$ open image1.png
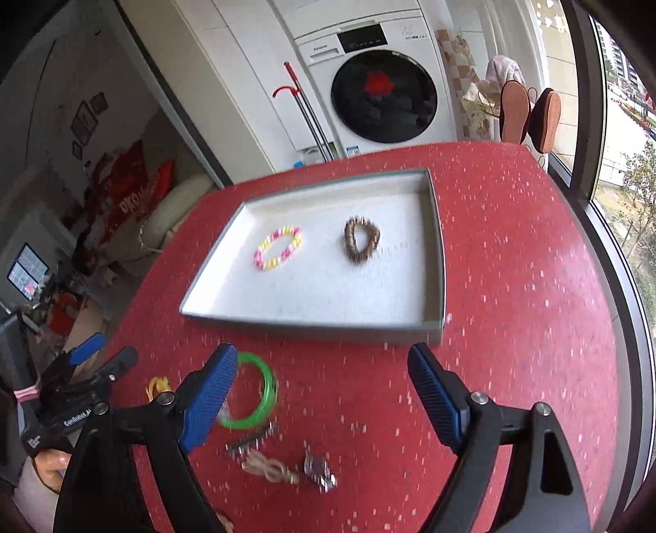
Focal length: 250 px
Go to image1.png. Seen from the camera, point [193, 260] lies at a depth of 420 mm.
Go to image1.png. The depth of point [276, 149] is 1125 mm.
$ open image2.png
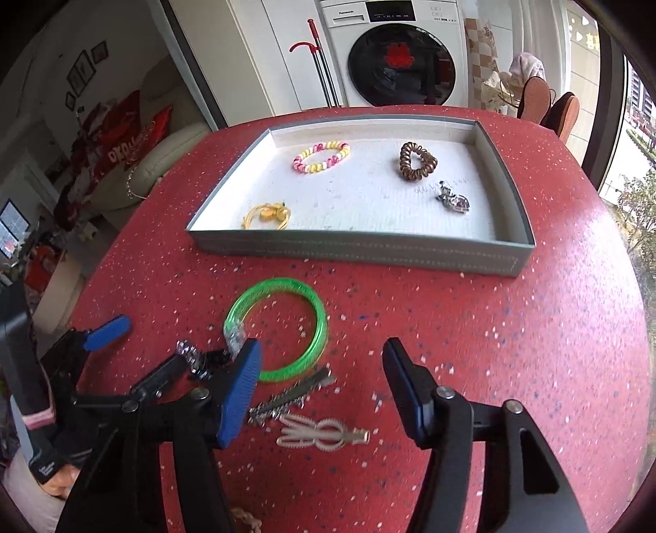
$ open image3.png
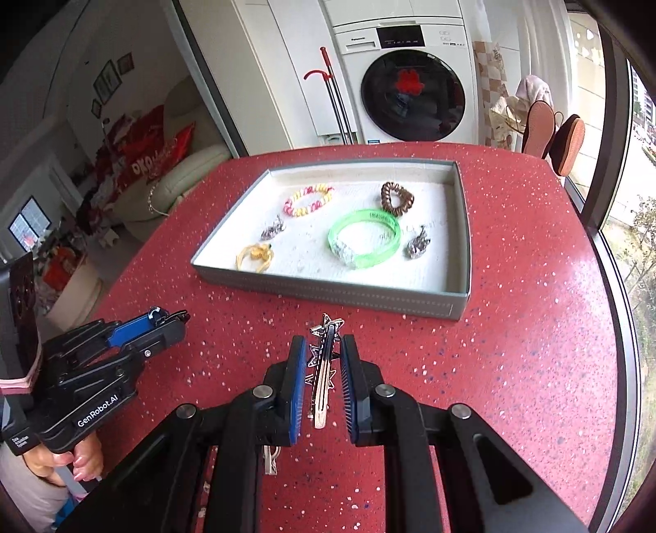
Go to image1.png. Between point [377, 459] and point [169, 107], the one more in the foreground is point [377, 459].
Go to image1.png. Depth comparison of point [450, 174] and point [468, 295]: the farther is point [450, 174].
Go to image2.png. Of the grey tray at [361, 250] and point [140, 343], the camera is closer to the grey tray at [361, 250].
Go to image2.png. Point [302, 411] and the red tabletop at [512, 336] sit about 145 mm from each other.
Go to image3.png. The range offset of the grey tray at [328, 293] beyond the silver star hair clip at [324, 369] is 103 mm.
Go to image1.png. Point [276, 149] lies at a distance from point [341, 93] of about 429 mm.
